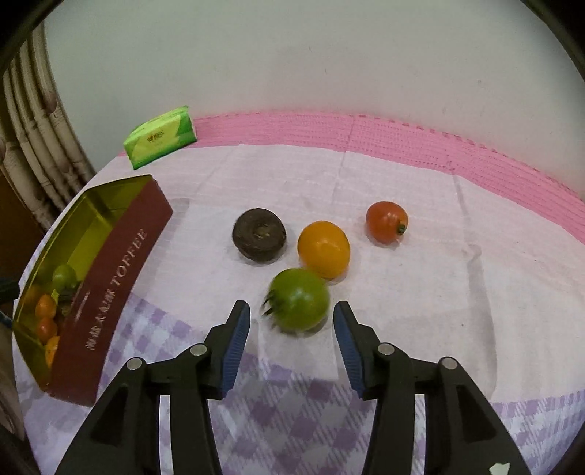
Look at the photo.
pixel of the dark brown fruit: (x=259, y=234)
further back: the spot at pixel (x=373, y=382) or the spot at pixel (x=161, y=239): The spot at pixel (x=161, y=239).
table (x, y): (x=402, y=175)
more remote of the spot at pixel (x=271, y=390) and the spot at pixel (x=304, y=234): The spot at pixel (x=304, y=234).
